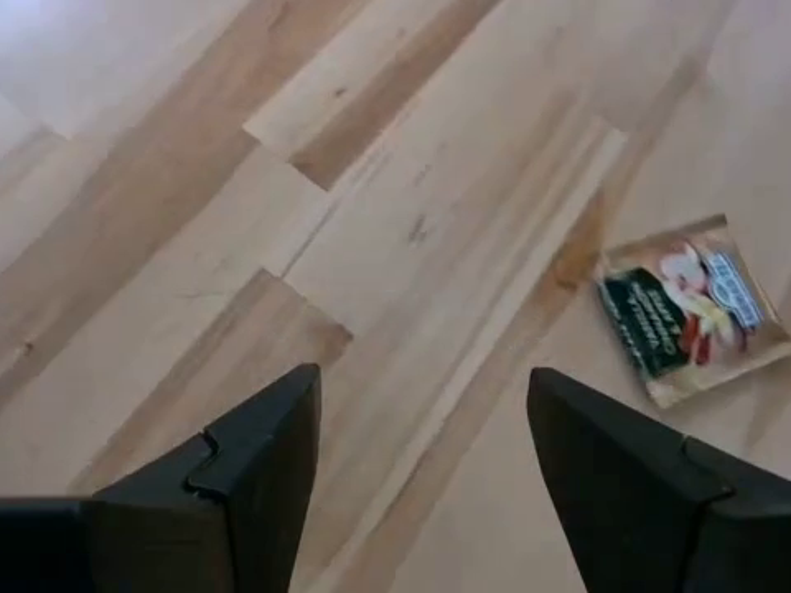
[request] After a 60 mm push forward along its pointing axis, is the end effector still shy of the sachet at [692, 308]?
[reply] Yes
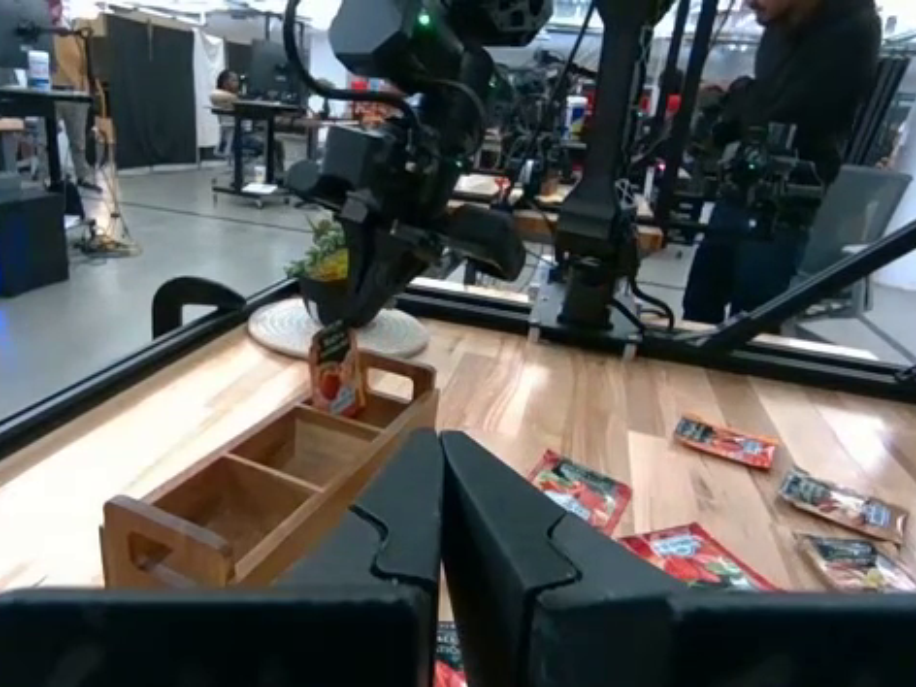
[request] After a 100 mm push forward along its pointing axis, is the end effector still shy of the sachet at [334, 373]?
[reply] Yes
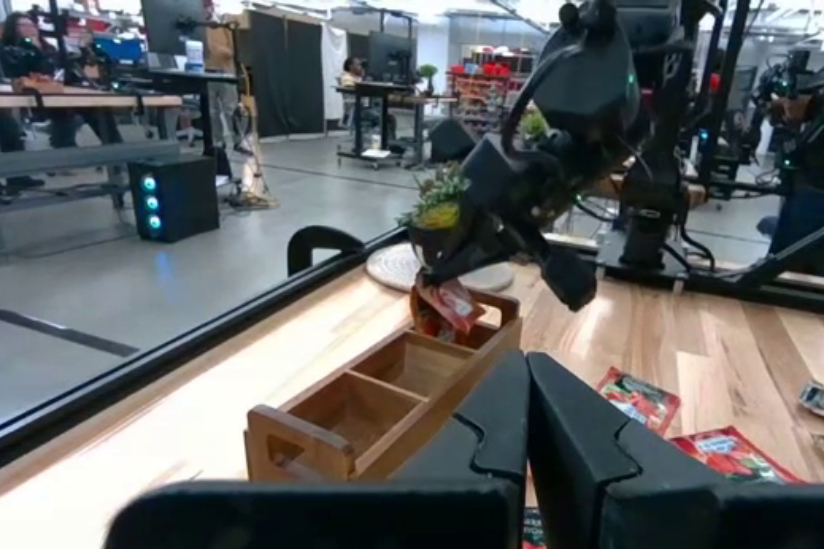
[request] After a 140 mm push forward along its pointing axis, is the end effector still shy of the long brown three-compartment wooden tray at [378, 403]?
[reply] Yes
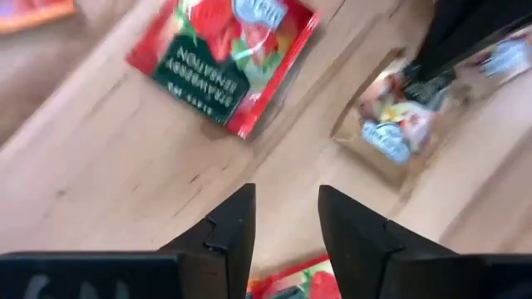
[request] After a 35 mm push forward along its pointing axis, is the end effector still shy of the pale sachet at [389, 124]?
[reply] Yes
